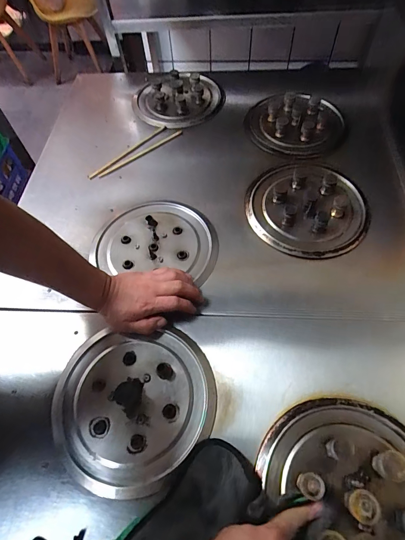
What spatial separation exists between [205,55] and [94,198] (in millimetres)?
935

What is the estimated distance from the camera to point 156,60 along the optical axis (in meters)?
1.305

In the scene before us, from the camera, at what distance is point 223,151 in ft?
2.406

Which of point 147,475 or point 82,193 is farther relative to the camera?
point 82,193

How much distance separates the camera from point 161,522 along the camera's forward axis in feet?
1.224

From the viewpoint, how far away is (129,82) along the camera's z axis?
0.887 meters

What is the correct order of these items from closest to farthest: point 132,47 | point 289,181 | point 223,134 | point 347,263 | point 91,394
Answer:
point 91,394, point 347,263, point 289,181, point 223,134, point 132,47

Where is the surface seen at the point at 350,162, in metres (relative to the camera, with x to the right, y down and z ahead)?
(0.336, -0.243, 0.741)

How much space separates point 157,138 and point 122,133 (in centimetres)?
9.0

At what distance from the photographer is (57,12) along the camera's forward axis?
2197 mm

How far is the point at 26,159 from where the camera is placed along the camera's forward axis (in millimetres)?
1914

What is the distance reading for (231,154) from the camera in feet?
2.388

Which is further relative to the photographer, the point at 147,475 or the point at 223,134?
the point at 223,134

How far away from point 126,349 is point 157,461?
15.5 cm

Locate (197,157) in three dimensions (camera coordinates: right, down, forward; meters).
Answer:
(-0.012, -0.252, 0.735)

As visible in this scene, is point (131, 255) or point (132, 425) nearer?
point (132, 425)

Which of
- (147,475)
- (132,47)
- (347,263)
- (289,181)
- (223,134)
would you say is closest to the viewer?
(147,475)

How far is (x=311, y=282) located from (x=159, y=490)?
0.397 metres

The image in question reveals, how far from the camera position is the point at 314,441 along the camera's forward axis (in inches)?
16.29

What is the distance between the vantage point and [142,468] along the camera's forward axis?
0.409 meters

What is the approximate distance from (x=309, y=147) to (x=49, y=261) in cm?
57.8

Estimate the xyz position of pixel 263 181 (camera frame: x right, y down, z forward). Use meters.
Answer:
(0.124, -0.180, 0.667)

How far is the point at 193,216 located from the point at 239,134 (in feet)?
0.824
